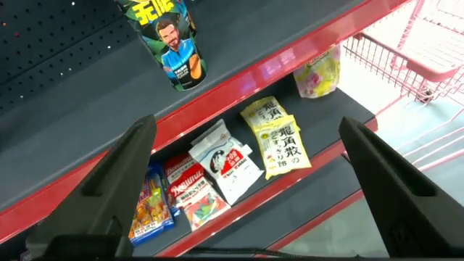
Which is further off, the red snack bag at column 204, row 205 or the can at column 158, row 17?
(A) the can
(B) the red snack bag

B

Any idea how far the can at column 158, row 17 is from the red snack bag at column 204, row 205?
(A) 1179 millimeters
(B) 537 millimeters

B

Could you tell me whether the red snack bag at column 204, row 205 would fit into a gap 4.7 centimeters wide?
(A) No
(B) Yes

A

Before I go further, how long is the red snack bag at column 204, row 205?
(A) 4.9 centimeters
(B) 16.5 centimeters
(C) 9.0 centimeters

B

